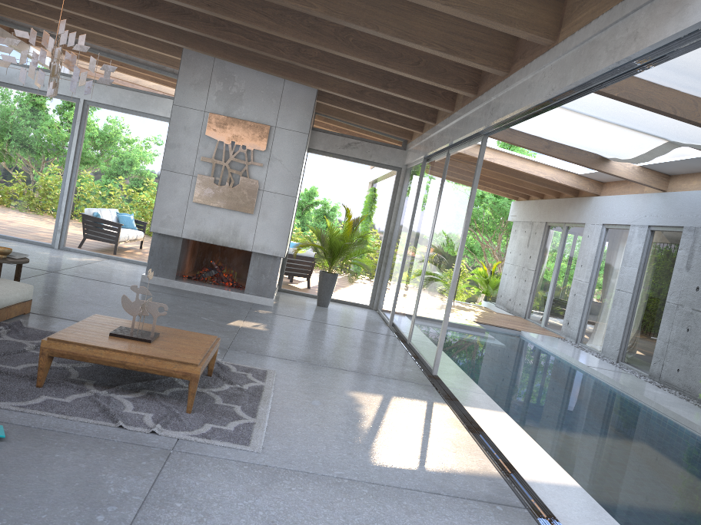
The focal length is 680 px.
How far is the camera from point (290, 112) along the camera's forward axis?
33.7 feet

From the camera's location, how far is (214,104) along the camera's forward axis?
10199 millimetres

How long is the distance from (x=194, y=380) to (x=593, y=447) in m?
3.71

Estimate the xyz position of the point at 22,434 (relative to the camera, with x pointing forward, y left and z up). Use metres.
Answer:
(3.74, 1.79, -0.94)

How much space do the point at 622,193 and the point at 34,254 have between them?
10655 mm

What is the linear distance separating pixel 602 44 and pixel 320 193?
28.0 ft

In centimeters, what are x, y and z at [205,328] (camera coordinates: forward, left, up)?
(773, 164, -74)

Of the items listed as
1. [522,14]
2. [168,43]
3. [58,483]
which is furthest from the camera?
[168,43]

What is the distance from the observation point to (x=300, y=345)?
7.82m

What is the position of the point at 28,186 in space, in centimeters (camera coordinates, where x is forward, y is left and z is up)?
(1217, 568, 135)

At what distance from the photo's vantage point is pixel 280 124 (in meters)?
10.3

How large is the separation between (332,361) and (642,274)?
22.9ft

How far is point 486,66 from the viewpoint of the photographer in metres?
6.31

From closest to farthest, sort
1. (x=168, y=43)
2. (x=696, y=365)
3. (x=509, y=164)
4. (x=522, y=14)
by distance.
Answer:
(x=522, y=14)
(x=696, y=365)
(x=168, y=43)
(x=509, y=164)

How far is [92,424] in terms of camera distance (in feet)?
13.4

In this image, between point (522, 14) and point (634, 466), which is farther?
point (634, 466)

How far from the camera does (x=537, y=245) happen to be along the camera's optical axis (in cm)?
1705

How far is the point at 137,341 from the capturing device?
193 inches

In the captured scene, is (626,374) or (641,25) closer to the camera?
(641,25)

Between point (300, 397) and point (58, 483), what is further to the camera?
point (300, 397)

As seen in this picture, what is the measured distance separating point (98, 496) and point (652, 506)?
3.75m

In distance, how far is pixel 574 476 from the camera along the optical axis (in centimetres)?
515

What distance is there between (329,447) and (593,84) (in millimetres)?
3011
